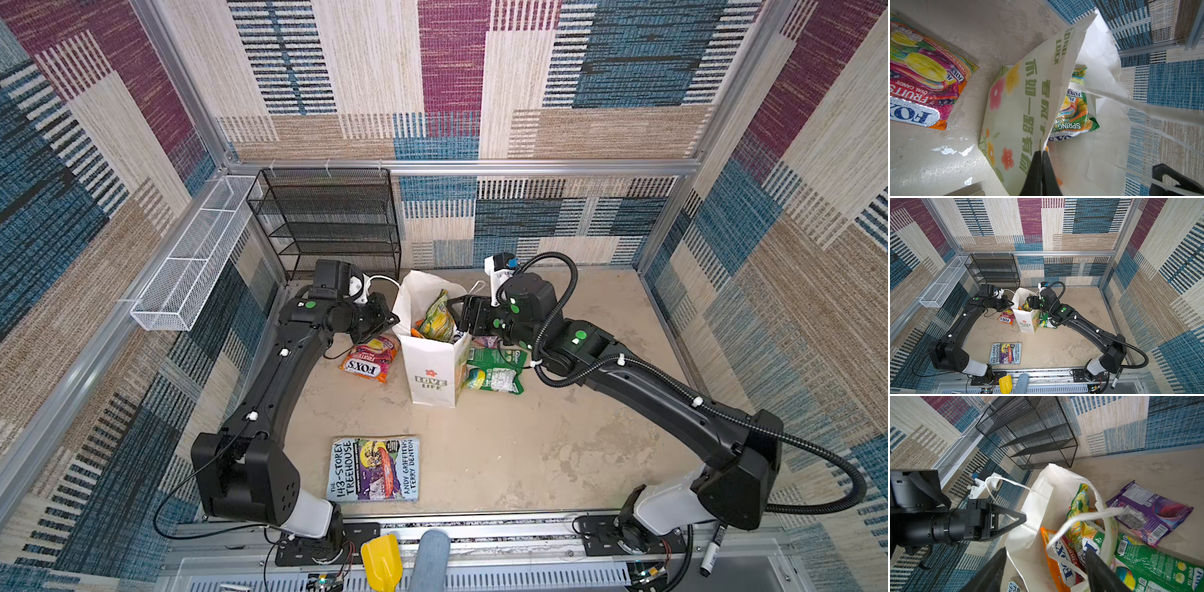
Q: Relative to the TCP, is the purple packet at [1150, 511] off to the right?
A: Yes
Q: How far into the scene is the purple packet at [1150, 511], counting from the camera?
A: 29.8 centimetres
